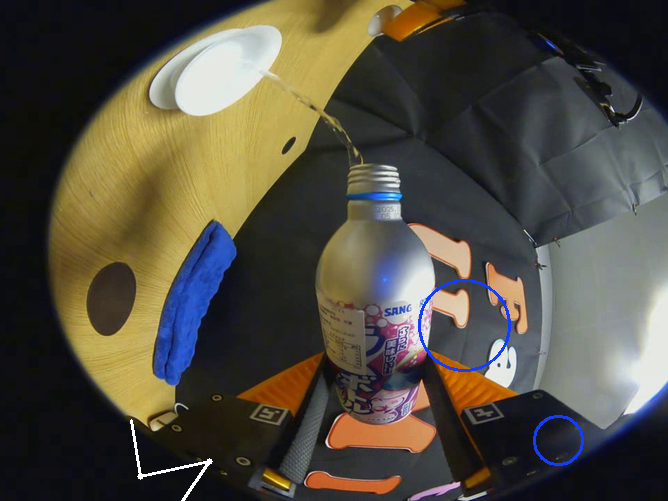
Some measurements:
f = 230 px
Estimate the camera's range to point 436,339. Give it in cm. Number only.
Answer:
47.5
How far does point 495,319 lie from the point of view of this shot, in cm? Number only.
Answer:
56.4
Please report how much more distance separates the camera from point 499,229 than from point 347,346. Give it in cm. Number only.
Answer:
58.4
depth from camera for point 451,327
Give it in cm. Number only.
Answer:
50.2
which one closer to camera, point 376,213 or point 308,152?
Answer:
point 376,213
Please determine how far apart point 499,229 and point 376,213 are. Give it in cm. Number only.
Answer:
85.0
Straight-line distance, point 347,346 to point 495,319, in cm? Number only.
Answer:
73.9
